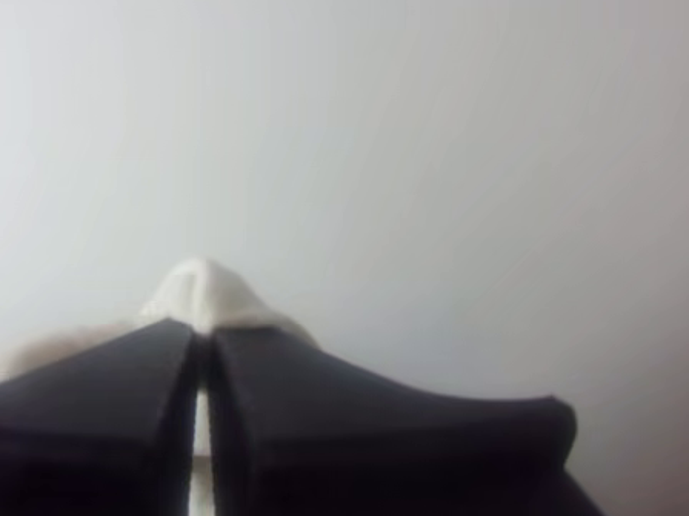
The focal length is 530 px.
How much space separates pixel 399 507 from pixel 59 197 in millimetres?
654

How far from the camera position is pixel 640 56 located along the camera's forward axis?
394 millimetres

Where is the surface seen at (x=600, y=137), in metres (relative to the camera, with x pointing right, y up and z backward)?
(0.235, 0.096, -0.426)

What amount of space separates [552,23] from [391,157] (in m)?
0.19

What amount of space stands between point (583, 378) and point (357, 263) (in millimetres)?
268

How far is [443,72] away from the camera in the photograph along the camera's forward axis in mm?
441

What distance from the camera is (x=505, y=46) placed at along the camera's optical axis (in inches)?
16.59

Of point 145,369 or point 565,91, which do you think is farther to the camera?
point 565,91

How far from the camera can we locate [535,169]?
1.470 feet

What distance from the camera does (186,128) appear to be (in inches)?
20.27

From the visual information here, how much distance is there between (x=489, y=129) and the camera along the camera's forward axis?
448 millimetres

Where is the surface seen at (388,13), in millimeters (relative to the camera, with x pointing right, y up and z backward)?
(47, 213, -435)

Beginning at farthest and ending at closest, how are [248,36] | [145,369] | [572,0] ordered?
[248,36] → [572,0] → [145,369]

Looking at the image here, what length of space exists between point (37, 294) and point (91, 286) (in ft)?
0.36

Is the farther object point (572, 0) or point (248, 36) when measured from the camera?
point (248, 36)

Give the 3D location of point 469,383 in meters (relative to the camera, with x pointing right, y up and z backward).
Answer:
(0.132, -0.128, -0.522)

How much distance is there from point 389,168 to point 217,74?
0.636 feet

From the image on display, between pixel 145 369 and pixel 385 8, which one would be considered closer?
pixel 145 369

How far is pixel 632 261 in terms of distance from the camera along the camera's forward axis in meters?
0.45

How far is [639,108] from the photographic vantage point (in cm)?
40.9

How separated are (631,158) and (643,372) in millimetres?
216

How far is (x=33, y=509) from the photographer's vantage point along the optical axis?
3.5 centimetres

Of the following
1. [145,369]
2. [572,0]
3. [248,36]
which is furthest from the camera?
[248,36]
